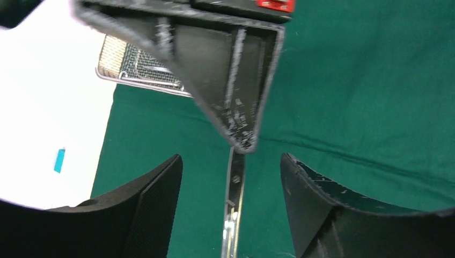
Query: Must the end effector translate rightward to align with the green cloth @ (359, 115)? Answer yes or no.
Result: yes
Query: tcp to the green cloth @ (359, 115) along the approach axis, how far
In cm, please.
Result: Around 12.2 centimetres to go.
